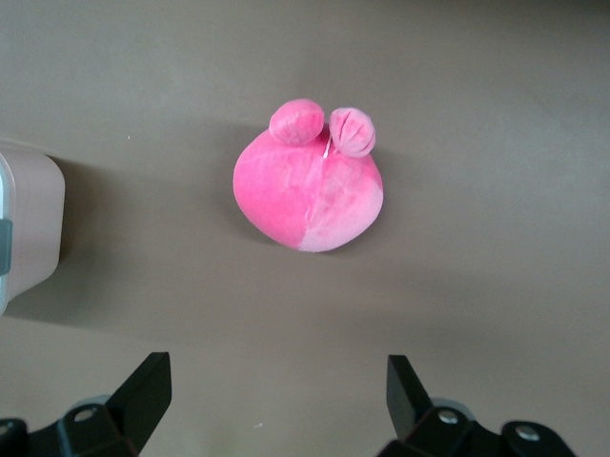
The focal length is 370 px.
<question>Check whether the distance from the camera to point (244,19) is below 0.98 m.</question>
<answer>yes</answer>
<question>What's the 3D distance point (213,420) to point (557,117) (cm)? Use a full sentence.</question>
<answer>Measured in 3D, the distance from point (213,420) to point (557,117) is 70.1 cm.</answer>
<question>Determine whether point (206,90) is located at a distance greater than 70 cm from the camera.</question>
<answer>no</answer>
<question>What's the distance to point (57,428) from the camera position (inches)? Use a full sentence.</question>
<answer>In this image, the depth of point (57,428) is roughly 3.9 in.</answer>
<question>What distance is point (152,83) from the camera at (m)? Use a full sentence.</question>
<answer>In this image, the depth of point (152,83) is roughly 0.513 m.</answer>
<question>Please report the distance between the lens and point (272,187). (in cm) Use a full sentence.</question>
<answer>Looking through the camera, point (272,187) is about 41.6 cm away.</answer>
